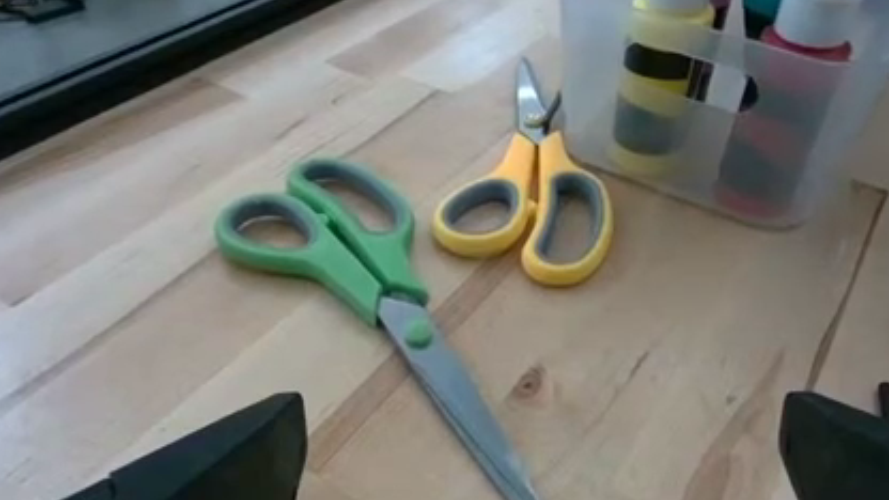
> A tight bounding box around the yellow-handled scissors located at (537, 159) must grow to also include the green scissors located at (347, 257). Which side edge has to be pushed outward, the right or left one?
left
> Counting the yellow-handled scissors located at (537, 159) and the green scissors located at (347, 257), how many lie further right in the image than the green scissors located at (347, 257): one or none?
one
